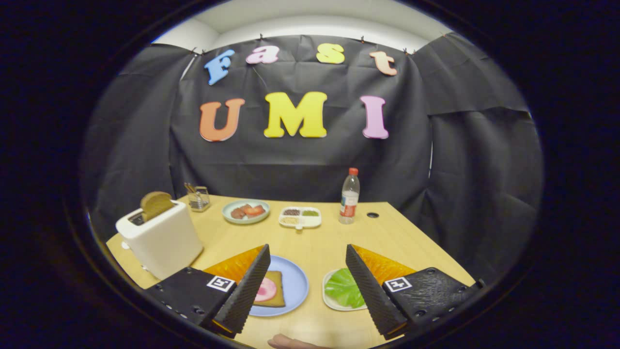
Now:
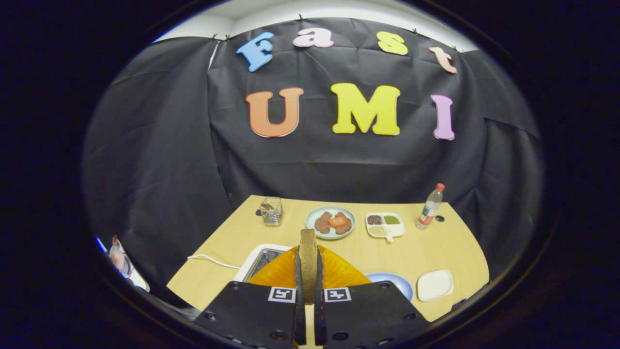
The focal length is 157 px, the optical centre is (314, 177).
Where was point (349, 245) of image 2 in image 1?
[256, 231]
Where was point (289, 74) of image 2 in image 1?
[236, 87]
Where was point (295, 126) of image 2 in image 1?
[234, 131]
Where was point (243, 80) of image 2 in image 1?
[202, 92]
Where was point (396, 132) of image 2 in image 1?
[323, 133]
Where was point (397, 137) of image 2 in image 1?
[325, 138]
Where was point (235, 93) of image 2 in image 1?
[194, 102]
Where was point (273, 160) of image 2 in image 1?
[213, 161]
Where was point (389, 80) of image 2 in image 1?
[318, 87]
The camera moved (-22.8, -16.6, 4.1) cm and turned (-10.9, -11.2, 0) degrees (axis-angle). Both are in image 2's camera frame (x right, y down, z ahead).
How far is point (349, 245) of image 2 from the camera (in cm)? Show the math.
Same point in image 1: (256, 231)
Lens distortion: too large to triangulate
Depth by eye ≈ 49.5 cm
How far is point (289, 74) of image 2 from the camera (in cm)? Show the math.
Same point in image 1: (236, 87)
Lens distortion: too large to triangulate
Depth by eye ≈ 66.7 cm
